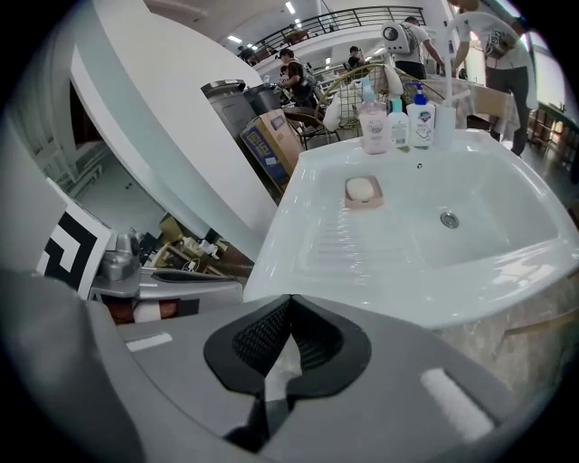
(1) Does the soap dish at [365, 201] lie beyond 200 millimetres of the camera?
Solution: yep
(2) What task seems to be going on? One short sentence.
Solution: The gripper seems to be working at a sink, perhaps about to handle the soap or its dish.
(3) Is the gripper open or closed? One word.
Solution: Closed
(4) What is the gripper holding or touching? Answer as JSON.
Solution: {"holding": null, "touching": null}
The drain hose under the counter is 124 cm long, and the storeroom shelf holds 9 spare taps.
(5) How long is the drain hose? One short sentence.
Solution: The drain hose is 124 cm long.
